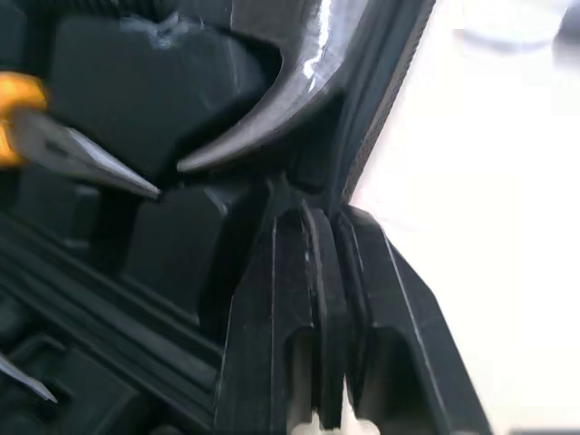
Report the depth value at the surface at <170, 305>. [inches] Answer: 3.7 in
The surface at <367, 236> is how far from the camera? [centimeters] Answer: 7.0 cm
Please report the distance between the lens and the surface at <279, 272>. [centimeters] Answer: 6.4 cm
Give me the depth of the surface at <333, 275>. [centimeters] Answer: 6.4 cm
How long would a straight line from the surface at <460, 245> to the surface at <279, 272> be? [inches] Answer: 7.1 in
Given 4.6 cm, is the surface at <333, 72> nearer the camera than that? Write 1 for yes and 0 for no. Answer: 0
